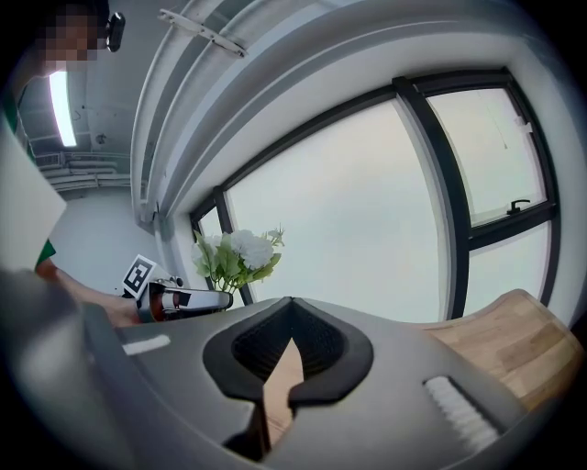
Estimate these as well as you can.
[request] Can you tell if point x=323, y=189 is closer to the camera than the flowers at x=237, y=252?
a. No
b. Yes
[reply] a
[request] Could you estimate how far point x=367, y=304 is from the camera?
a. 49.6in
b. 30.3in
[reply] b
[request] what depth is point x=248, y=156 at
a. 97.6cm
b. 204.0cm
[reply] a
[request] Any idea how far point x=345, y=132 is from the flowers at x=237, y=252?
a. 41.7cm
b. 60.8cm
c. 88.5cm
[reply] c
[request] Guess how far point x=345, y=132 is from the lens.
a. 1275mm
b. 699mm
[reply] b
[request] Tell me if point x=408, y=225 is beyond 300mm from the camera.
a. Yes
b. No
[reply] a
